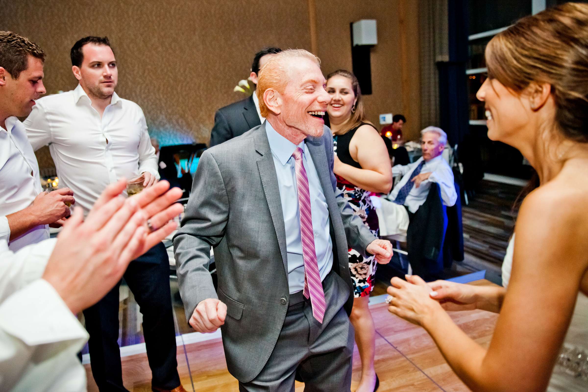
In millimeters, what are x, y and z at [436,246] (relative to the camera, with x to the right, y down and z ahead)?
(1137, 399, 3432)

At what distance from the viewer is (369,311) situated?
7.79ft

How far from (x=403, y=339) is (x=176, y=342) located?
1.52m

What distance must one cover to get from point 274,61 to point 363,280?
1279 millimetres

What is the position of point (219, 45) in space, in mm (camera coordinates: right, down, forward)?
(-1028, -2078, 5957)

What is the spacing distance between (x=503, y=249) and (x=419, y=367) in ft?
7.86

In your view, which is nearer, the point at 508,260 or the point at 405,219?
the point at 508,260

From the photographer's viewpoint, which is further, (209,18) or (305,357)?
(209,18)

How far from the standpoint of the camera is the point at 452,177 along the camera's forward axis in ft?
11.4

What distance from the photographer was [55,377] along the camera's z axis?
70cm

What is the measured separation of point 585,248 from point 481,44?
810 cm

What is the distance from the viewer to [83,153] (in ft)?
7.97

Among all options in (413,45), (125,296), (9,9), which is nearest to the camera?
(125,296)

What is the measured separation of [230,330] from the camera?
1.52m

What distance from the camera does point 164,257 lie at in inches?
93.8

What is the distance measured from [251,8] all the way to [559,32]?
5771 mm

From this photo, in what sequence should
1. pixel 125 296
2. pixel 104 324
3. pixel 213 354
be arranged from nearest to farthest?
pixel 104 324 < pixel 213 354 < pixel 125 296

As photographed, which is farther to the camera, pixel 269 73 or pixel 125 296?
pixel 125 296

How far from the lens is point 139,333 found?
310 centimetres

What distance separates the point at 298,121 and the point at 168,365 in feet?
5.27

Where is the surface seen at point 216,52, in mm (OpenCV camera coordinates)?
(-1073, -1979, 5945)

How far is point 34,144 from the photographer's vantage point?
2.41 meters

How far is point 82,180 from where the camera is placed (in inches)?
95.7
